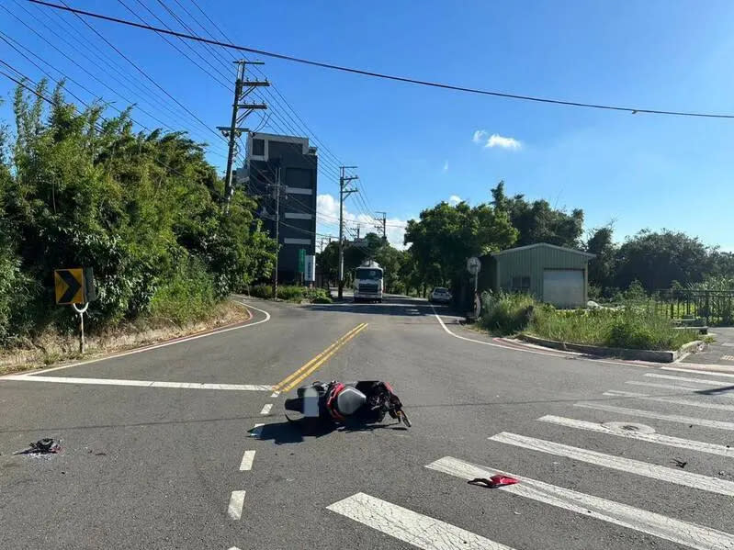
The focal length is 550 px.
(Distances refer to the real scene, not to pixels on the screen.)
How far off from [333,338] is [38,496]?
1322 cm

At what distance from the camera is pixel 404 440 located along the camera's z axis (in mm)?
6230

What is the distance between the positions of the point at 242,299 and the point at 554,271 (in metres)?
24.0

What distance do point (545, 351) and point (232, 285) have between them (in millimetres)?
16413

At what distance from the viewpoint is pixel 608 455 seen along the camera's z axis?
18.8 ft

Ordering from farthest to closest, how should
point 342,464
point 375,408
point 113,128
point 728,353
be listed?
point 113,128
point 728,353
point 375,408
point 342,464

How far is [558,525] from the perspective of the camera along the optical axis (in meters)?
4.08

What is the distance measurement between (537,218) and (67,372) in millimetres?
52633

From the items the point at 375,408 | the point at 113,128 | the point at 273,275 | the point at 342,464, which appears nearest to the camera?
the point at 342,464

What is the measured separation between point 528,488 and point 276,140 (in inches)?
2503

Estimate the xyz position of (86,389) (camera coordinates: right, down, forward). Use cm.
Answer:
(-452, 185, 892)

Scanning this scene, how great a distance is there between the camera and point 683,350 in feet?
46.7

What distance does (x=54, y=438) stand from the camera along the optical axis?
6.23m

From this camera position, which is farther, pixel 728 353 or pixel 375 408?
pixel 728 353

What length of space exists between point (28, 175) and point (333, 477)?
38.2 ft

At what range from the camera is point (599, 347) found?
14690mm

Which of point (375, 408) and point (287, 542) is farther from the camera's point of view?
point (375, 408)

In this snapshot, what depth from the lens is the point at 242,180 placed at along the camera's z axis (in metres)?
59.8

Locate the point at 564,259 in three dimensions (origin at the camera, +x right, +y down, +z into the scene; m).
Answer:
(12.81, -1.01, 35.80)

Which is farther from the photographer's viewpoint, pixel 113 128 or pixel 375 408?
pixel 113 128

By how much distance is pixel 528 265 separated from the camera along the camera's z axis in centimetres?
3580

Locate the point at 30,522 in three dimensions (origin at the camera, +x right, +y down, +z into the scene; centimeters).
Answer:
(-248, 183, 407)

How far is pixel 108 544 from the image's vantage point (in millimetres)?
3744
